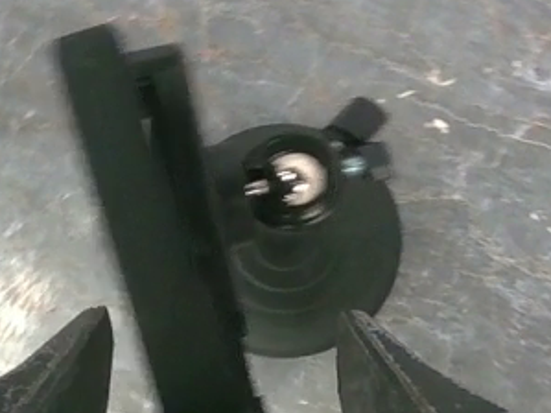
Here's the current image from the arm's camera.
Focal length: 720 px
**How far off is the surface at column 24, row 225 from whoever took this picture?**
I'd estimate 13.8 in.

**what is distance of the surface at column 314, row 253 to the camera**
That's 13.1 in.

**Quick sanity check: the surface at column 126, row 345 more than 17 in out from the camera? Answer yes or no.**
No

